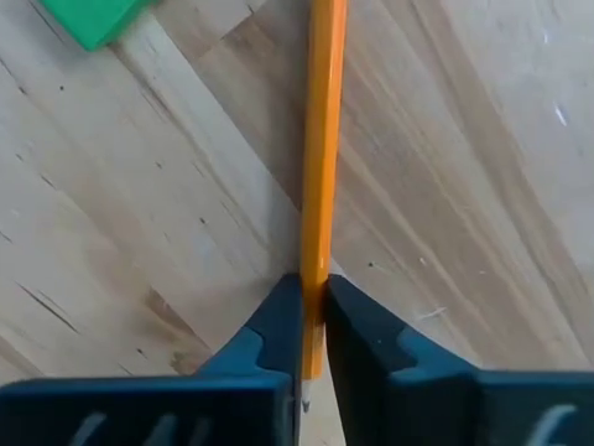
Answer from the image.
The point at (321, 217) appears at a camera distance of 9 cm.
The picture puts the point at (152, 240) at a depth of 9 cm.
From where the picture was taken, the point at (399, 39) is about 9 cm away.
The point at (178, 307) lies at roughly 10 cm from the camera.
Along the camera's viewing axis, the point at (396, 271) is 11 cm out.
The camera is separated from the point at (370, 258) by 10 cm.
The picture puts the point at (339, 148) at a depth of 9 cm.
